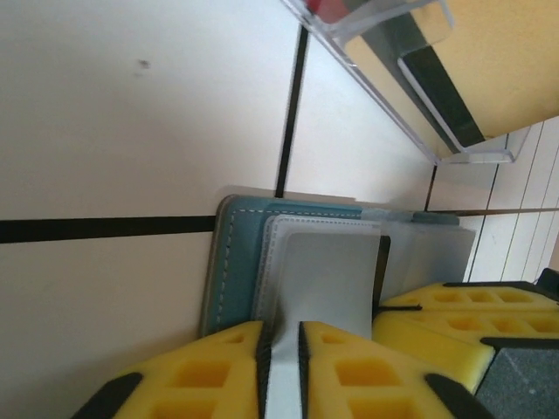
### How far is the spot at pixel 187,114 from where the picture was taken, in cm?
Around 7.3 cm.

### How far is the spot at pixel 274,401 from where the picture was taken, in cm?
Around 10.4 cm.

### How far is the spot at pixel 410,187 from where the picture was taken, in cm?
Around 15.0 cm.

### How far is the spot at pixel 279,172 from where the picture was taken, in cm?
Around 9.5 cm.

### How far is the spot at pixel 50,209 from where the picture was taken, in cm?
Around 6.0 cm.

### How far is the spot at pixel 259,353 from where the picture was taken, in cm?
Around 7.8 cm.

